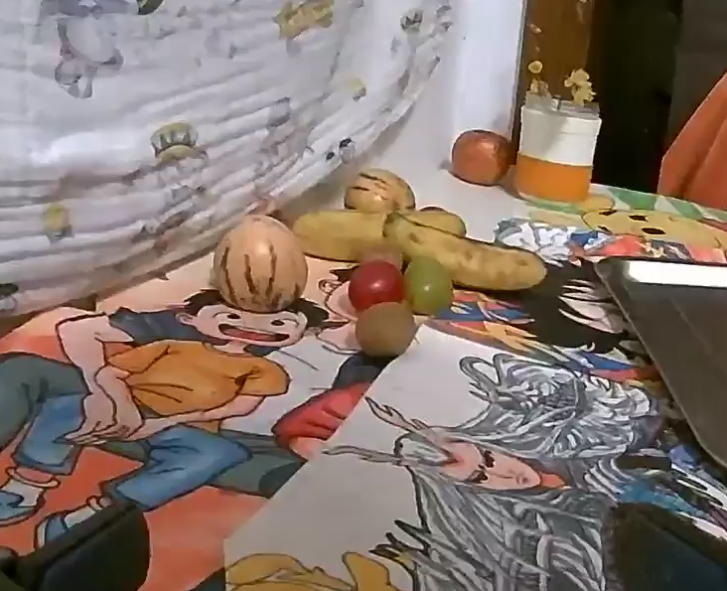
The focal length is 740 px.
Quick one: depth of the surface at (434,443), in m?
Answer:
0.271
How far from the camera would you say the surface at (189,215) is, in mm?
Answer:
377
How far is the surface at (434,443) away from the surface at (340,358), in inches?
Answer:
3.3
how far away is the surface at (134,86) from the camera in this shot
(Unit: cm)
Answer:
31.1
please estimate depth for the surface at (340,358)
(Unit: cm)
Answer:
34.3
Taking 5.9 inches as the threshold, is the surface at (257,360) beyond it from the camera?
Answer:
yes
